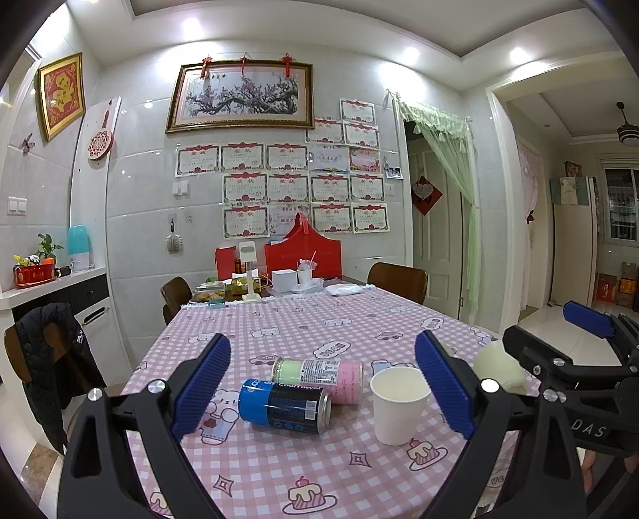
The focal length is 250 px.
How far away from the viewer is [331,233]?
61.78 inches

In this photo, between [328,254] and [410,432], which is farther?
[328,254]

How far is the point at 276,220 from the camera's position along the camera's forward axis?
1.45 meters

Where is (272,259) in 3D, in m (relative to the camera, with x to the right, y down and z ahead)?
(-0.257, -0.039, 1.287)

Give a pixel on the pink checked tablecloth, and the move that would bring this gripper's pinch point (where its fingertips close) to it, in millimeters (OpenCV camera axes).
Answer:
[280,471], offset (-47, 197, 74)

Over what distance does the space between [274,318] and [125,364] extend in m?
1.37

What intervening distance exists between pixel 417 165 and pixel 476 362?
8.231 feet

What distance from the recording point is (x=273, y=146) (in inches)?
54.65

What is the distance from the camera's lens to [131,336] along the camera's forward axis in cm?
122.4

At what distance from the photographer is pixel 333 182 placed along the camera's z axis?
153.3 centimetres

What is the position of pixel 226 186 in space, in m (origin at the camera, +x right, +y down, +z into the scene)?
(-0.567, -0.478, 1.333)

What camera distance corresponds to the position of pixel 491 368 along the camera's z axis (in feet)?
0.92

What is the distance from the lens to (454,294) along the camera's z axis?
226.2 cm

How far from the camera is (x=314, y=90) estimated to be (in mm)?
1408

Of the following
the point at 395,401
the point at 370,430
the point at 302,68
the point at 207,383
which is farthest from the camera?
the point at 302,68

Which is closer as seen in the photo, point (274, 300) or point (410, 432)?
point (410, 432)

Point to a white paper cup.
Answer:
[397, 405]

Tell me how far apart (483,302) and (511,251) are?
0.61 m

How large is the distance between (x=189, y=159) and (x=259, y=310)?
1.08 m

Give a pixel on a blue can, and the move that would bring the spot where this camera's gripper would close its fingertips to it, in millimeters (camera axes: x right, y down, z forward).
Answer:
(284, 405), offset (-45, 134, 132)

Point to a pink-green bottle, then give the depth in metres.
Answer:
[320, 375], 0.323 metres
